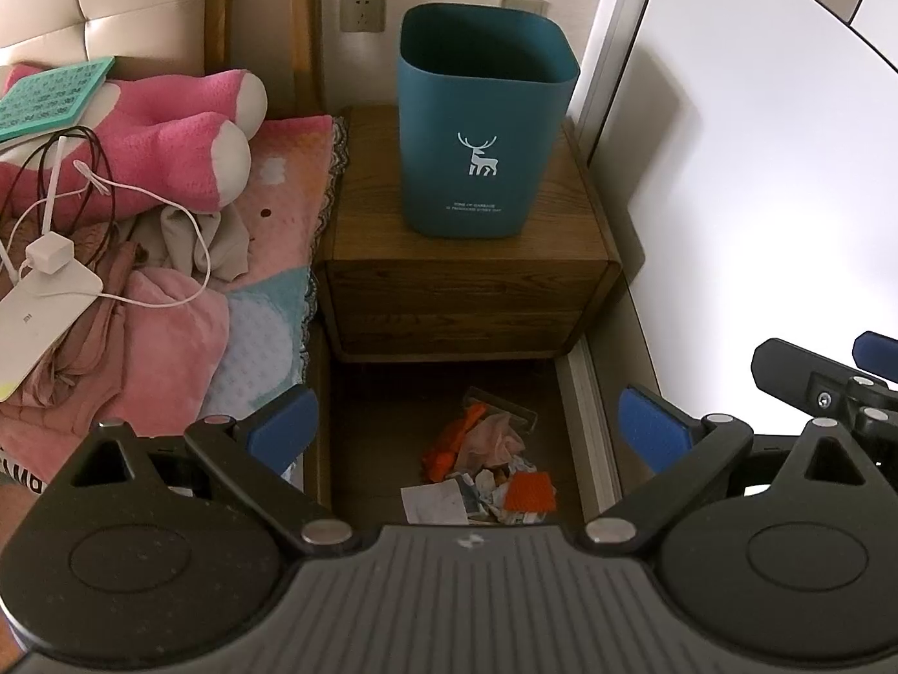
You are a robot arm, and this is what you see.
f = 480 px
Does the teal bin stretch wider than 52 centimetres? Answer yes or no.
Answer:
No
depth of the teal bin
Answer:
About 54.3 centimetres
How far do you reckon the pink plush toy at column 171, row 133 is from the bedside cabinet at column 468, row 255?
Answer:
About 47.3 centimetres
